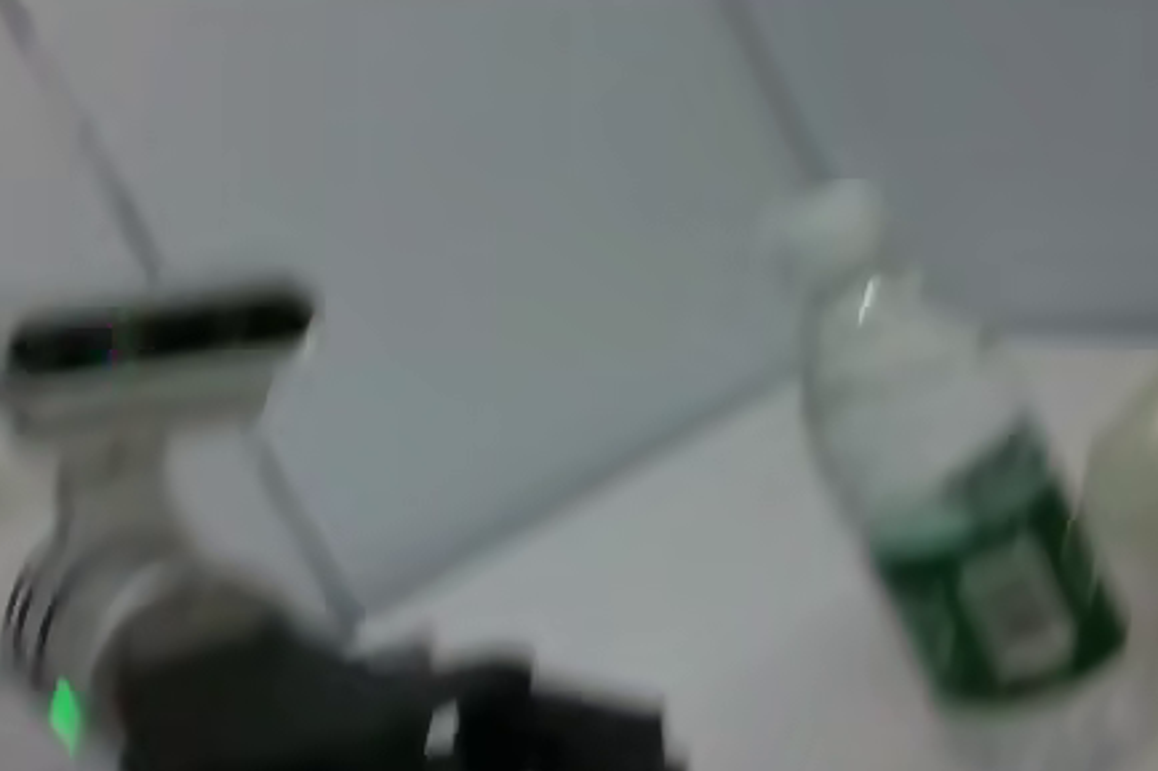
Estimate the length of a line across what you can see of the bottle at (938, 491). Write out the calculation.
Real size ≈ 5.4 cm
Edges: (857, 529), (1044, 443)
Size in the image = √((1044 - 857)² + (529 - 443)²) = 206 px
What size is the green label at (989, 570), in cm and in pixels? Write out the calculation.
Real size ≈ 6.2 cm
Edges: (948, 486), (1047, 690)
Size in the image = √((1047 - 948)² + (690 - 486)²) = 227 px
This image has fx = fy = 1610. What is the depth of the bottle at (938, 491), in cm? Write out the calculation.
Distance from the camera = focal length · real size / size in the image = 1610 · 5.4 / 206 = 42.2 cm
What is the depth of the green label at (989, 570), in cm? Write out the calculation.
Distance from the camera = focal length · real size / size in the image = 1610 · 6.2 / 227 = 44.0 cm
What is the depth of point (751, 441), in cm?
86.3
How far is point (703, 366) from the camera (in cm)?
91.6
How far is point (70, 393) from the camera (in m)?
0.388
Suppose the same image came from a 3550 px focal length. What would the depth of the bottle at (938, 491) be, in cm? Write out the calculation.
Distance from the camera = focal length · real size / size in the image = 3550 · 5.4 / 206 = 93.1 cm
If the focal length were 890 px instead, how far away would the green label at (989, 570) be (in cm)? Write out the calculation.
Distance from the camera = focal length · real size / size in the image = 890 · 6.2 / 227 = 24.3 cm
